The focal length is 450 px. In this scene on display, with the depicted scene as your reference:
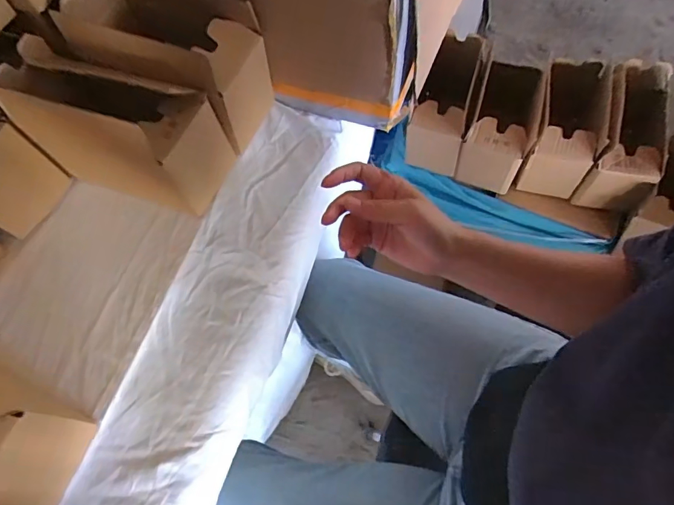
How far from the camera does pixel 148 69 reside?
1.513 feet

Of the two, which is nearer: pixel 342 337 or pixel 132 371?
pixel 132 371

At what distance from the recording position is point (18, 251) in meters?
0.525

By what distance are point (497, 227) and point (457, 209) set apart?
79 mm

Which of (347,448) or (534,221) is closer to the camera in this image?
(534,221)

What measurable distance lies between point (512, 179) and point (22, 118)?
2.274ft

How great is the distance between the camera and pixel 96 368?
469mm

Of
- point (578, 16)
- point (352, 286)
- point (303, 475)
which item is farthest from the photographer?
point (578, 16)

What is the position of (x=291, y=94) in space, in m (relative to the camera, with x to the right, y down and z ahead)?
(-0.061, -0.208, 0.593)

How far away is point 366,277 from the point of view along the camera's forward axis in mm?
657

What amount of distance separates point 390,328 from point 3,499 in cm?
43.7

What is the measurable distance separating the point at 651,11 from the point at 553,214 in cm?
132.8

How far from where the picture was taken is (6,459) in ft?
1.121

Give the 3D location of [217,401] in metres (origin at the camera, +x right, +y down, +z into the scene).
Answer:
(-0.123, 0.154, 0.464)

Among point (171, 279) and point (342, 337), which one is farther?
point (342, 337)

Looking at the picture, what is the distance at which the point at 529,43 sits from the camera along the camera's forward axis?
1514 mm

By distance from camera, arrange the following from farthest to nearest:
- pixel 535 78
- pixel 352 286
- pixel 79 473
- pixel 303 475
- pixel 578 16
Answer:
pixel 578 16
pixel 535 78
pixel 352 286
pixel 303 475
pixel 79 473

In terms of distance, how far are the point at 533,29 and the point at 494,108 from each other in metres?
0.950

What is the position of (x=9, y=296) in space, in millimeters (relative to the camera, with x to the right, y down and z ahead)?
(-372, 50, 510)

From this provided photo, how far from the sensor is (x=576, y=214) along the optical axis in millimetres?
793

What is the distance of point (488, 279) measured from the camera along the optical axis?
1.356ft

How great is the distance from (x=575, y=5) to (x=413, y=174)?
122.8 centimetres

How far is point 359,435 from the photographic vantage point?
1047mm
